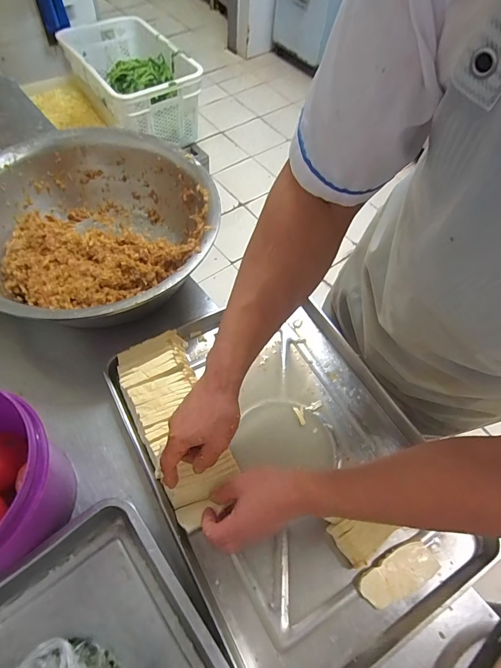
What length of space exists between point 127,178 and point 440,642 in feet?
3.28

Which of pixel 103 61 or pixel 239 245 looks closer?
pixel 239 245

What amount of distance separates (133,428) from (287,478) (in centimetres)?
26.9

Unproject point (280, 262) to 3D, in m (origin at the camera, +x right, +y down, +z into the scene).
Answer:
(0.033, -0.077, 0.410)

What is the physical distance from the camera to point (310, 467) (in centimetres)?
58.8

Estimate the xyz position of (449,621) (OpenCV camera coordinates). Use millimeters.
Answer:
(282, 410, 490)

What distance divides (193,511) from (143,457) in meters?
0.11

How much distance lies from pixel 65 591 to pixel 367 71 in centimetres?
63.6

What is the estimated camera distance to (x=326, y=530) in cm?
52.2

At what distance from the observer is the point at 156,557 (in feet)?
1.41

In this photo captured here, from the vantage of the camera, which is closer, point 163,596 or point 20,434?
point 163,596

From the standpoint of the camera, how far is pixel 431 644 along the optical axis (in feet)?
1.54

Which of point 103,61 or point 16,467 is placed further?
point 103,61

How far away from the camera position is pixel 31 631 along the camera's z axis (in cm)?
41.5

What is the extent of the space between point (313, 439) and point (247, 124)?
7.698 ft

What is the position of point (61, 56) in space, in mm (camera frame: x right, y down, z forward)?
(-1036, -1498, 2089)

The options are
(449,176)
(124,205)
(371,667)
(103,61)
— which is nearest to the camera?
(449,176)

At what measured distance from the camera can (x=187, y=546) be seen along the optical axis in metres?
0.48

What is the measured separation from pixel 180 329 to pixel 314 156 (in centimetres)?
40.6

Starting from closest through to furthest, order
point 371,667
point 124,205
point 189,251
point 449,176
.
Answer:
point 449,176
point 371,667
point 189,251
point 124,205

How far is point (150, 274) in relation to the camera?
65.9cm

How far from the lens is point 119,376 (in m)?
0.59

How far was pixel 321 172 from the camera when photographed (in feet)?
1.19
